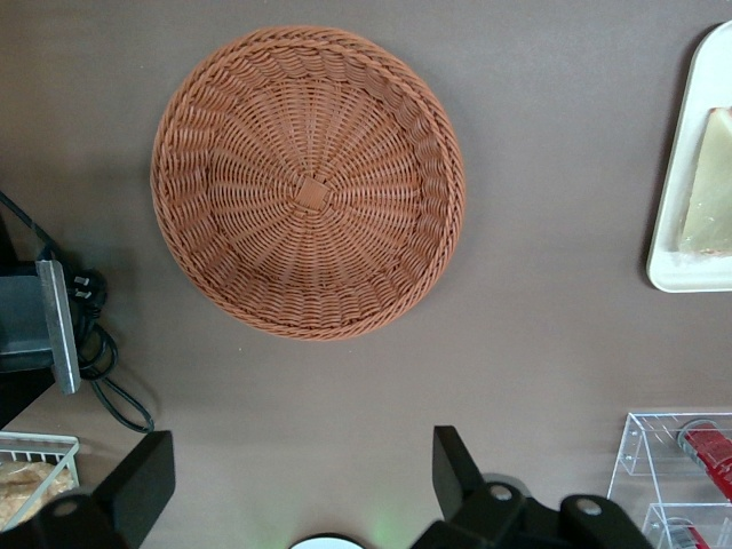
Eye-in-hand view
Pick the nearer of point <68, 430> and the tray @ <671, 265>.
the tray @ <671, 265>
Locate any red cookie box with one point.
I can't find the red cookie box in this picture.
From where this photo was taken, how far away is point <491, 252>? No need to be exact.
around 19 in
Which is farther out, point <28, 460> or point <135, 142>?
point <28, 460>
